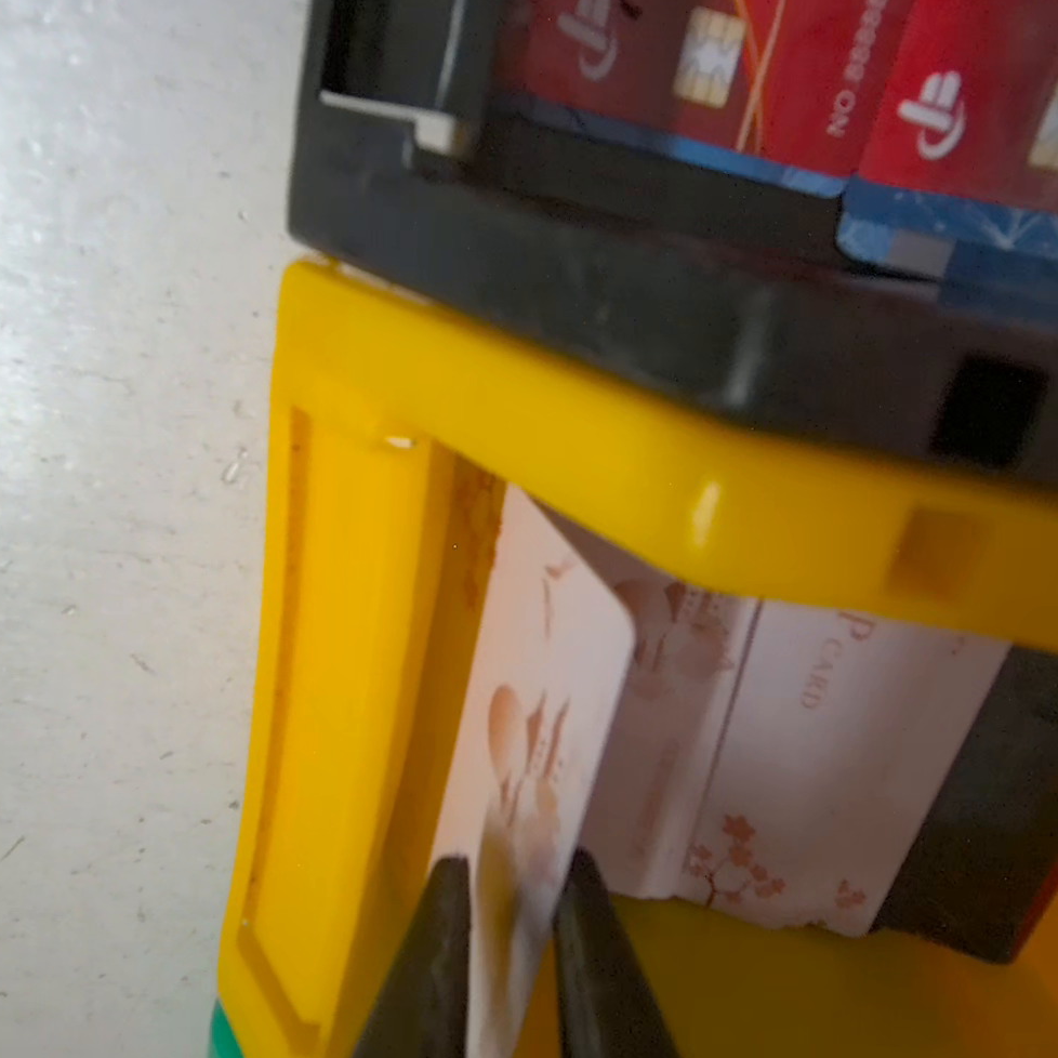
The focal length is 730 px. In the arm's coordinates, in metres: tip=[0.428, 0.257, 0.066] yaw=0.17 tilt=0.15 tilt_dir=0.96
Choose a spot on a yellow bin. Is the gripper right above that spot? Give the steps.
Yellow bin: at (643, 506)
Spot straight below the gripper: (498, 649)
Gap right in the image: about 0.006 m
Gap up in the image: about 0.062 m
Image right, in the arm's axes = (cos(yaw), sin(yaw)) = (cos(0.17), sin(0.17)) = (0.986, 0.169)
Image up, in the arm's axes = (-sin(yaw), cos(yaw)) = (-0.169, 0.986)
Move = gap right * image right + gap up * image up = 0.006 * (0.986, 0.169) + 0.062 * (-0.169, 0.986) = (-0.005, 0.062) m
Goal = tip + move = (0.428, 0.257) + (-0.005, 0.062) = (0.423, 0.319) m
Length of the move = sqrt((-0.005)^2 + 0.062^2) = 0.062 m
Lined up (within 0.02 m)? 0.062 >= 0.02, so no
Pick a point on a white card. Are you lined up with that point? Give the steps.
White card: at (532, 723)
Spot straight below the gripper: (498, 649)
Gap right in the image: about 0.001 m
Gap up in the image: about 0.027 m (measured parallel to the ground, though from here the point appears below the landing spot)
Image right, in the arm's axes = (cos(yaw), sin(yaw)) = (cos(0.17), sin(0.17)) = (0.986, 0.169)
Image up, in the arm's axes = (-sin(yaw), cos(yaw)) = (-0.169, 0.986)
Move = gap right * image right + gap up * image up = 0.001 * (0.986, 0.169) + 0.027 * (-0.169, 0.986) = (-0.004, 0.027) m
Goal = tip + move = (0.428, 0.257) + (-0.004, 0.027) = (0.424, 0.284) m
Length of the move = sqrt((-0.004)^2 + 0.027^2) = 0.027 m
Lined up (within 0.02 m)? 0.027 >= 0.02, so no
